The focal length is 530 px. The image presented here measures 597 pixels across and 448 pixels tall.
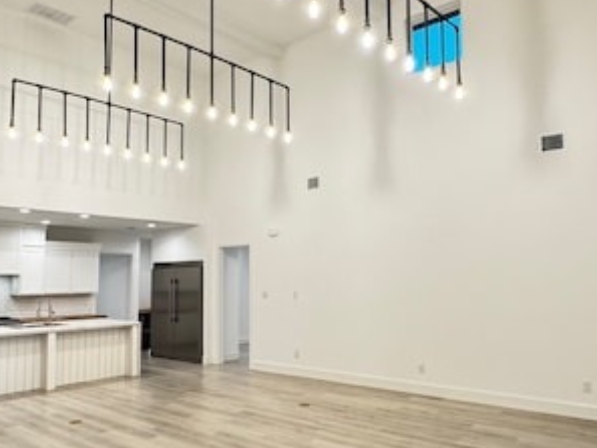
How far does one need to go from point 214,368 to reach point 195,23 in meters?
5.44

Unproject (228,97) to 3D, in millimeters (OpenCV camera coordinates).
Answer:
(-1241, -2225, 9408)

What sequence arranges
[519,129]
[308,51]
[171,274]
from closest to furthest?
1. [519,129]
2. [308,51]
3. [171,274]

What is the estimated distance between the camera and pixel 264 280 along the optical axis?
8.67 metres

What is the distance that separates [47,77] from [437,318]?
6.35m

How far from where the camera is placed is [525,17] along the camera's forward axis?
6031 mm

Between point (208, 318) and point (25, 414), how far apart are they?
386 cm

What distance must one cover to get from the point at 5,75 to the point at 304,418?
602 centimetres

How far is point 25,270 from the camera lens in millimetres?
8951

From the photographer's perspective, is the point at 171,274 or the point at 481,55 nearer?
the point at 481,55

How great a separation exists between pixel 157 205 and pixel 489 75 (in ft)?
18.2

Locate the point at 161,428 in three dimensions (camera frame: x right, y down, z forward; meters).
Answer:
(-1.36, 2.04, 5.30)

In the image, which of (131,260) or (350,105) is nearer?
(350,105)

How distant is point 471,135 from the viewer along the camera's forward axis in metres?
6.35

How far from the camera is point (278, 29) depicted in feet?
26.4

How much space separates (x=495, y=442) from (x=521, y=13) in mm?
4577

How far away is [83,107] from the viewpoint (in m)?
8.14

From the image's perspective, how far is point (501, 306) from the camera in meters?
5.97

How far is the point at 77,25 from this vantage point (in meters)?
7.68

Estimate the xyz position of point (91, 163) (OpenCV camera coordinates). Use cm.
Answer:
(-318, -92, 818)

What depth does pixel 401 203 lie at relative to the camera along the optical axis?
692 centimetres

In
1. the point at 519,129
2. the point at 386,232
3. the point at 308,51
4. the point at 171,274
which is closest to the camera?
the point at 519,129

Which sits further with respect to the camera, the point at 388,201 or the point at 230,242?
the point at 230,242
